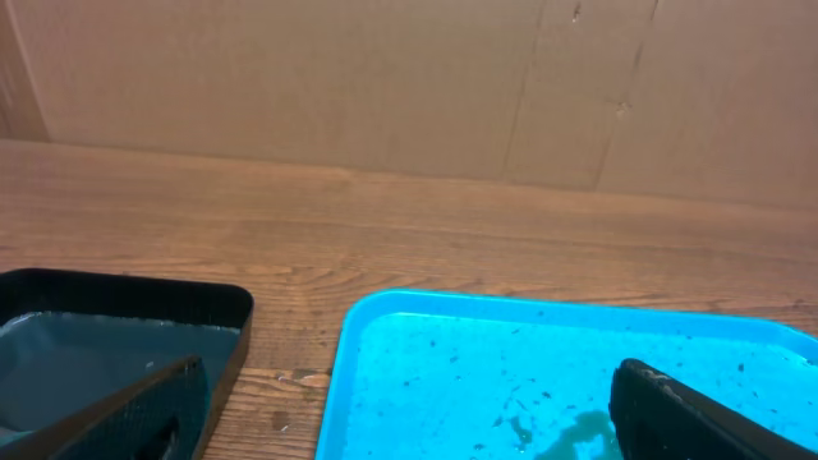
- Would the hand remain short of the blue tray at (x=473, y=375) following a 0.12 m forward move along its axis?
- yes
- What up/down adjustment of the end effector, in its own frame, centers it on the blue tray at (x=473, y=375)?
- down 155 mm
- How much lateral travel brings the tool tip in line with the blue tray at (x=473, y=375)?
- right 46 mm
